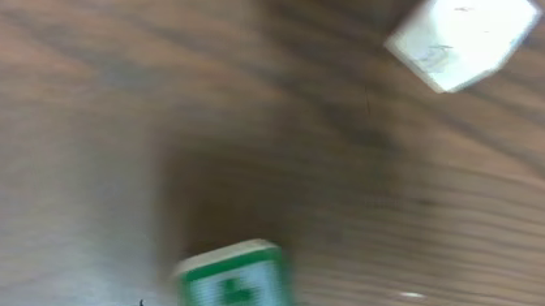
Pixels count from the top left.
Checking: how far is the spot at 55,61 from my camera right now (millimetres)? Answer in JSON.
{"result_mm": 147}
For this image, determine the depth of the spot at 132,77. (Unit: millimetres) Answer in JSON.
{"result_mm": 150}
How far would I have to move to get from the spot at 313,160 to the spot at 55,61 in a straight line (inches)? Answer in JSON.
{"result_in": 3.8}
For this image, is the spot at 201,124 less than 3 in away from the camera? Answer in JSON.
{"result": false}
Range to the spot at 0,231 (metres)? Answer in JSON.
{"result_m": 0.138}
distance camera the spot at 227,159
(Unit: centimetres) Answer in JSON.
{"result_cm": 15.2}
